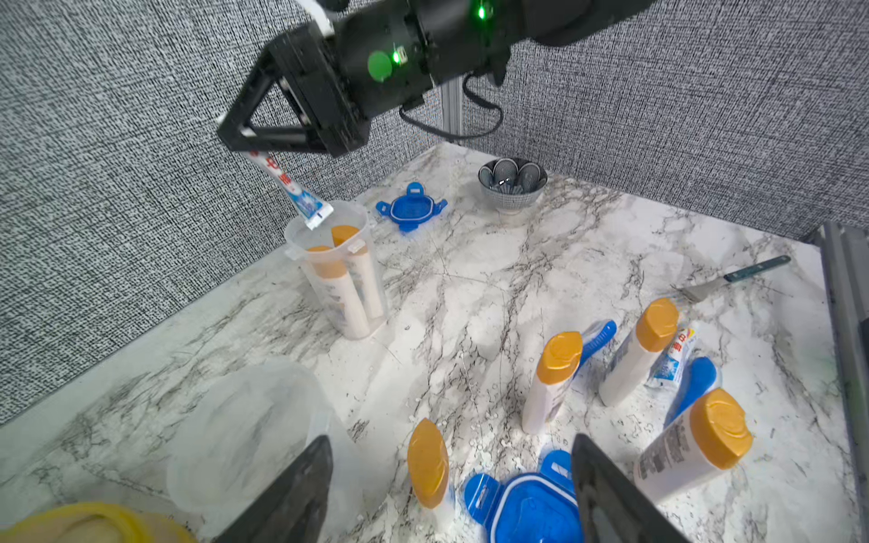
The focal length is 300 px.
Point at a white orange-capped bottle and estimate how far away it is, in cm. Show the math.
Pixel: (562, 351)
Edges: (534, 375), (568, 389)
Apparent size = sqrt((568 - 534)^2 + (389 - 375)^2) = 37 px
Actual size: about 2.8 cm
Depth = focal length * actual size / apparent size = 300 * 2.8 / 37 = 22.7 cm
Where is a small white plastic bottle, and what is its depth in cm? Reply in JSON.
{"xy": [653, 332], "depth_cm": 22.6}
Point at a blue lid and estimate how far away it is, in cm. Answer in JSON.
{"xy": [526, 510], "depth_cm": 24.7}
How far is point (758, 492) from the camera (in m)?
0.252
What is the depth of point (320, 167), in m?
0.534
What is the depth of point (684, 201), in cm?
58.0
